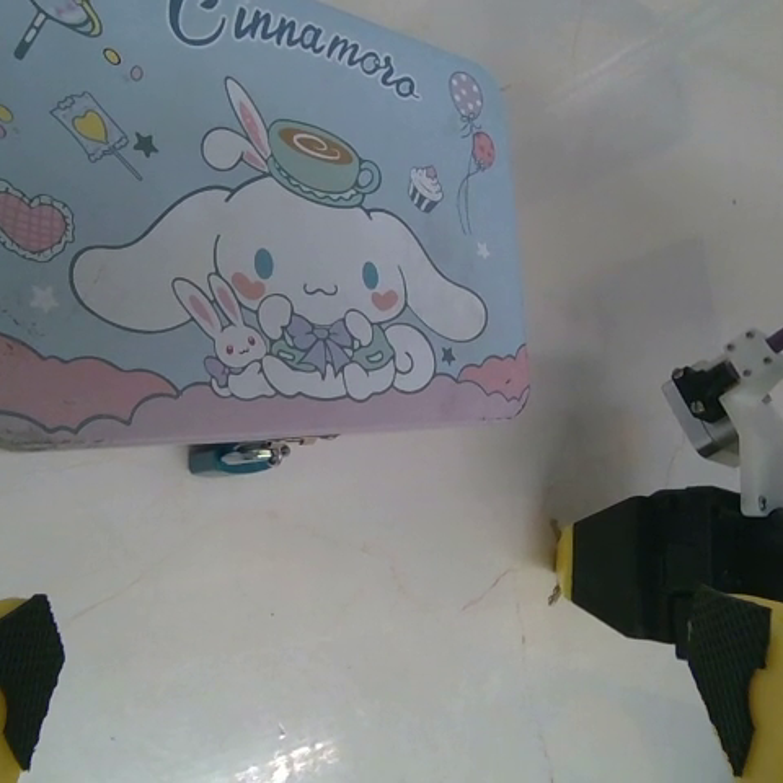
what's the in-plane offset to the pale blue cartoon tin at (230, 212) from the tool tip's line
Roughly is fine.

Left 36 mm and up 41 mm.

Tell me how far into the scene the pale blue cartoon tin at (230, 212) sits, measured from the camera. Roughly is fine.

~167 mm.

